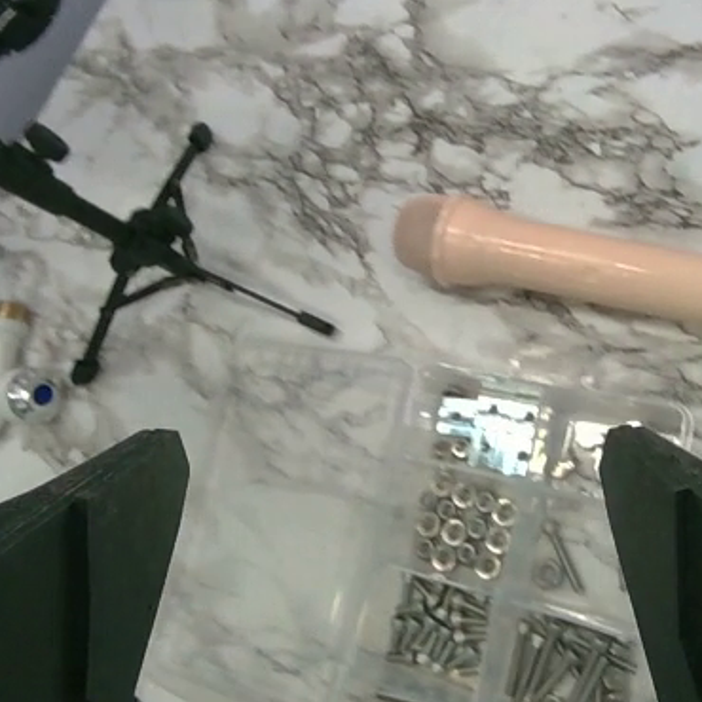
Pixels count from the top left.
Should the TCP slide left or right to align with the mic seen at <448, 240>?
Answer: Right.
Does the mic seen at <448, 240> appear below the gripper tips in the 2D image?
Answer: No.
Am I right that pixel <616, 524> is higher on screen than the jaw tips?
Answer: No.
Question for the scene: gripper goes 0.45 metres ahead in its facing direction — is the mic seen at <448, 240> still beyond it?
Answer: No.
